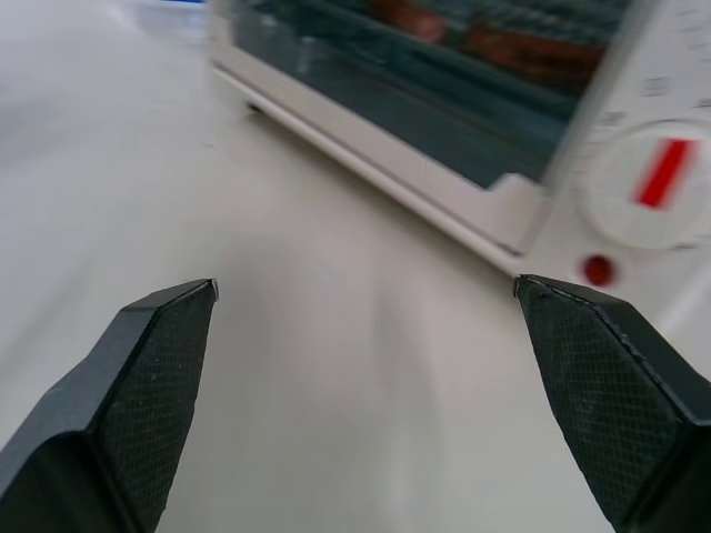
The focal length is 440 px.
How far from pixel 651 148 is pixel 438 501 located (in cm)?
12.7

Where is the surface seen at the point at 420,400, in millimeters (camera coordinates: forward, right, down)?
(158, 25, 48)

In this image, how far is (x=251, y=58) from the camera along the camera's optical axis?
0.28 metres

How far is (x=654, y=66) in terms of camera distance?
0.13 meters

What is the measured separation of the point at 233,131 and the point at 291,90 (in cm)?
7.7

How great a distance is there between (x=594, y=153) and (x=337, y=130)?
0.450 feet

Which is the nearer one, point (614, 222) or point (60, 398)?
point (60, 398)

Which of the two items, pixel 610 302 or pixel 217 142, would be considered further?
pixel 217 142

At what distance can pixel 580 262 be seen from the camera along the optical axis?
6.55 inches

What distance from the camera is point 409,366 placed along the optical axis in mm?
171

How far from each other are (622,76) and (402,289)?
11.9 centimetres

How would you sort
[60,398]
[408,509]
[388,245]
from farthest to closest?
[388,245] → [408,509] → [60,398]

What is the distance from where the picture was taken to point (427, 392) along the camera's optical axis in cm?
16.2

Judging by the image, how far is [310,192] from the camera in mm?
271

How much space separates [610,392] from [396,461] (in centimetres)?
8.5

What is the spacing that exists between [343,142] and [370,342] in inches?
4.76

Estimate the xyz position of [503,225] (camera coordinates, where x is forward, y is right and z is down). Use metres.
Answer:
(0.188, 0.066, -0.017)

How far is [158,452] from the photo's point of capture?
2.70 inches

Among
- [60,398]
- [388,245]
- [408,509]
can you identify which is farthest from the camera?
[388,245]

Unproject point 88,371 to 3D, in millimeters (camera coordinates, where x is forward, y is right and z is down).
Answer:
(63, -38, 15)

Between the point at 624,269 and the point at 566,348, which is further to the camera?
the point at 624,269

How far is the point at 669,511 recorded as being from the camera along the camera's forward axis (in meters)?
0.06

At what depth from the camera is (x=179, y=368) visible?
7.8cm
